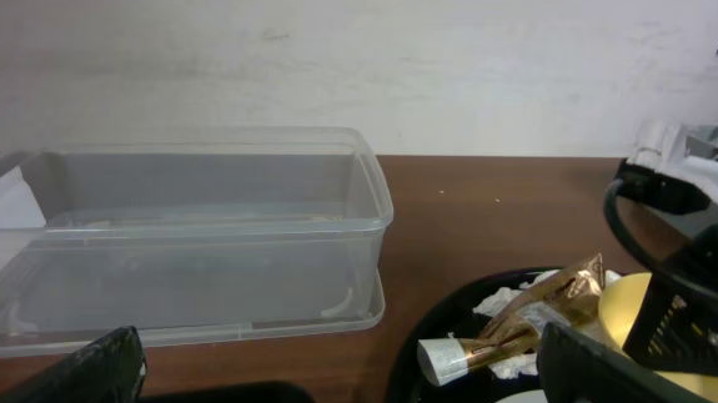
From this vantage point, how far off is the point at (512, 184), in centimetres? 58.1 centimetres
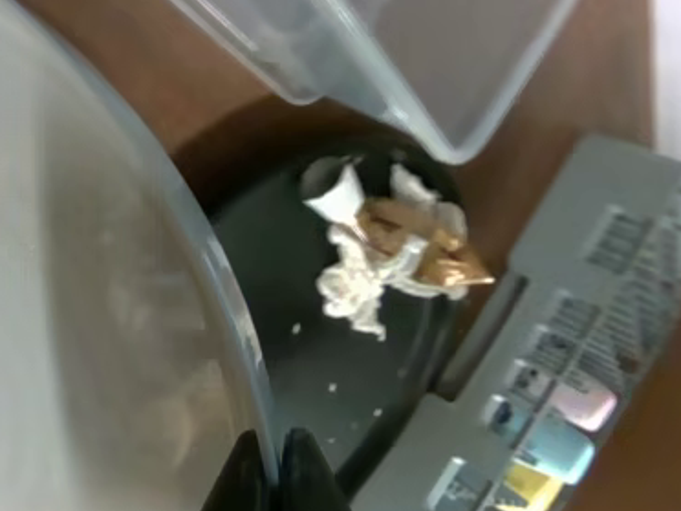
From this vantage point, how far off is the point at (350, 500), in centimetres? 58.6 centimetres
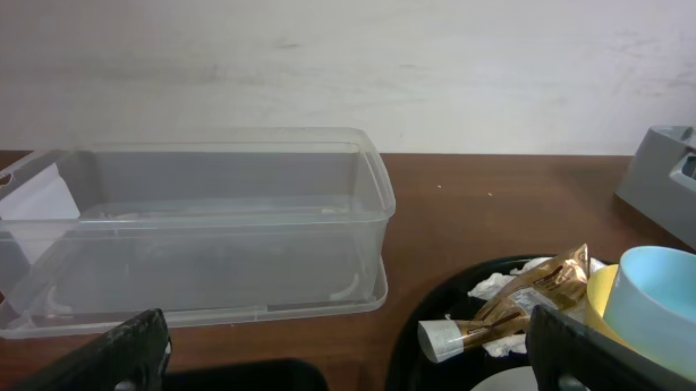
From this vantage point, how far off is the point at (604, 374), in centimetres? 6.7 centimetres
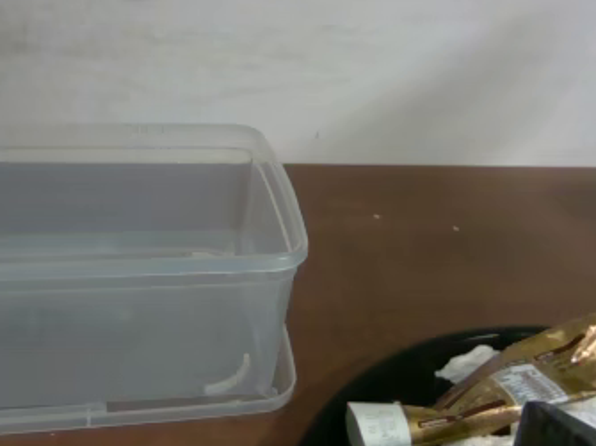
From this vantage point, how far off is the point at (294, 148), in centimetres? 63.8 centimetres
